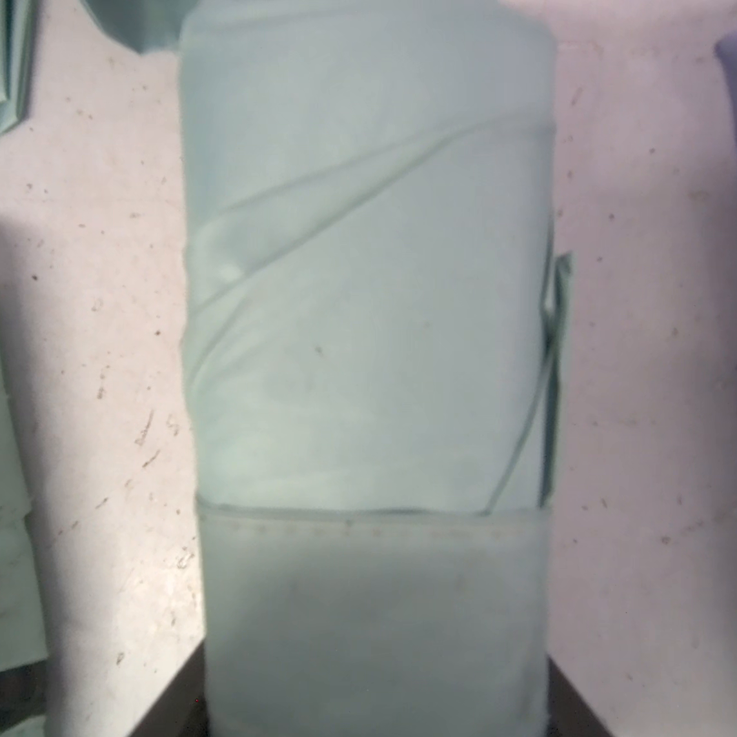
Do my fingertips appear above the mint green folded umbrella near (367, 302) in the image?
No.
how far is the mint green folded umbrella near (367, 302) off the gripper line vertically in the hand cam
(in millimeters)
A correction of 70 millimeters up.
